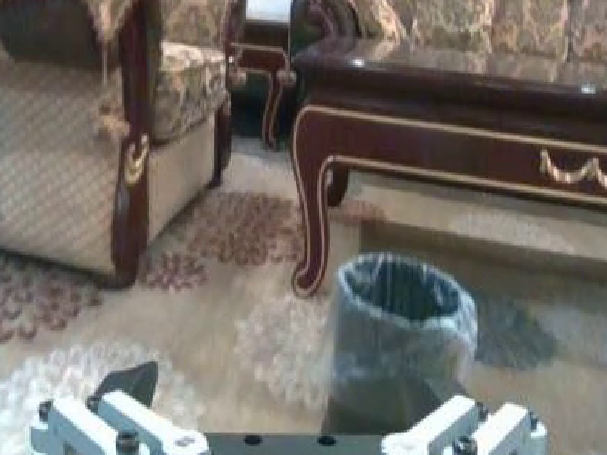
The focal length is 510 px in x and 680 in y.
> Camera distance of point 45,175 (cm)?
127 centimeters
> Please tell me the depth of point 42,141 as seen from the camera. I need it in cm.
126 centimeters
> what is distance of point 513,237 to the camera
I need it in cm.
201 centimeters
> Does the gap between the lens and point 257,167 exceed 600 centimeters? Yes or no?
no
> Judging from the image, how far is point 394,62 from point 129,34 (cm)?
66 centimeters
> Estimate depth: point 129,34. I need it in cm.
118 centimeters
